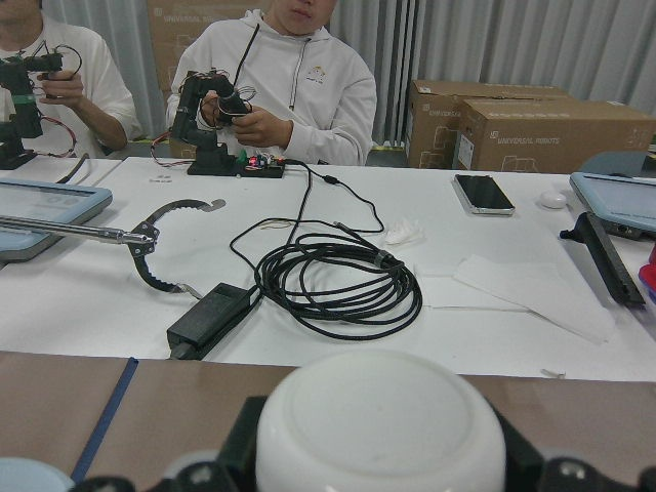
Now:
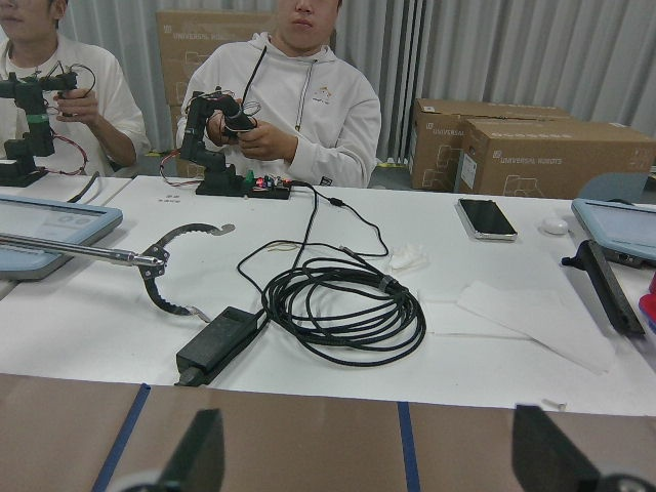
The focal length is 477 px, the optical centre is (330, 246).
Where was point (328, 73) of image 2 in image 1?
[322, 52]
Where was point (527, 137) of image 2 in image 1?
[524, 117]
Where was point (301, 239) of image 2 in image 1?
[295, 216]
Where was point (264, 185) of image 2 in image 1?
[257, 163]
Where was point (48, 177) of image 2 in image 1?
[37, 160]
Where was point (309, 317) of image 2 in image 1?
[303, 292]
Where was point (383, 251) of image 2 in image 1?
[379, 227]
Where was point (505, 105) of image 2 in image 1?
[502, 85]
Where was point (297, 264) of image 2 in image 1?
[291, 241]
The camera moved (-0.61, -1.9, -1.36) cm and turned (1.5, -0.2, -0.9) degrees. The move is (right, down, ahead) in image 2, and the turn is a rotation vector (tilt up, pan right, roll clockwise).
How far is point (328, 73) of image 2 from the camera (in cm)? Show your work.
Match in image 1: (322, 52)
Lens distortion: small
With the camera's turn undone = (322, 52) rotated by (-1.5, 0.2, 0.9) degrees = (327, 66)
Shift in y = 66 − 73 = -7 px, too small to triangulate
Estimated depth ≈ 132.3 cm
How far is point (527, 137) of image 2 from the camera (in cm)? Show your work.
Match in image 1: (524, 117)
Lens distortion: small
With the camera's turn undone = (524, 117) rotated by (-1.5, 0.2, 0.9) degrees = (527, 133)
Shift in y = 133 − 137 = -4 px, too small to triangulate
Estimated depth ≈ 237.0 cm
